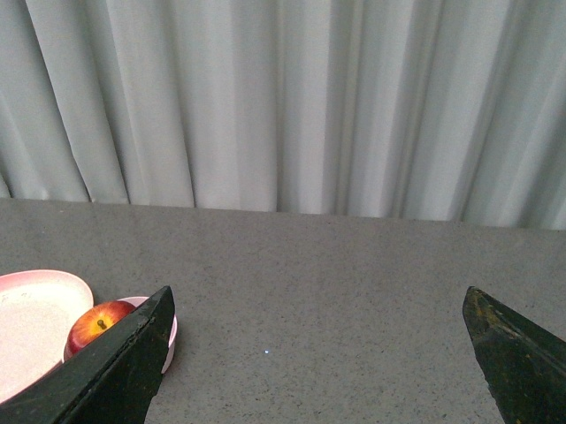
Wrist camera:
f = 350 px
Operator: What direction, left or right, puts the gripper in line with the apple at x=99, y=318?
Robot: For the apple at x=99, y=318, it's left.
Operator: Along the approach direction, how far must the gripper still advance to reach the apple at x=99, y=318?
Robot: Estimated 0.163 m.
